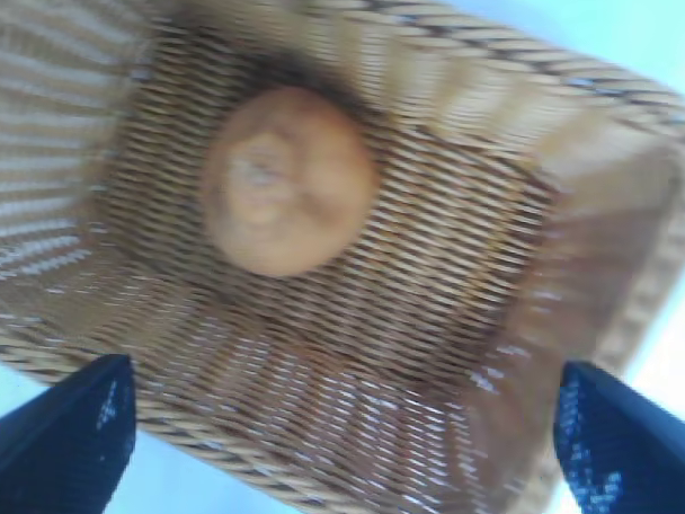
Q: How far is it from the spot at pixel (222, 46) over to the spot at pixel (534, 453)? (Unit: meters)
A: roughly 0.227 meters
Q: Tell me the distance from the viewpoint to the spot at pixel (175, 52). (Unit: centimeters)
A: roughly 28.5 centimeters
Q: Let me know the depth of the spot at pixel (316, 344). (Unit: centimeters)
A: roughly 29.5 centimeters
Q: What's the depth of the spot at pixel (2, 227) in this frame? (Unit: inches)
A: roughly 10.5 inches
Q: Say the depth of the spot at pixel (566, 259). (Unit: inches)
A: roughly 9.9 inches
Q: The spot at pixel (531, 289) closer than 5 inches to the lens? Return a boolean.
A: false
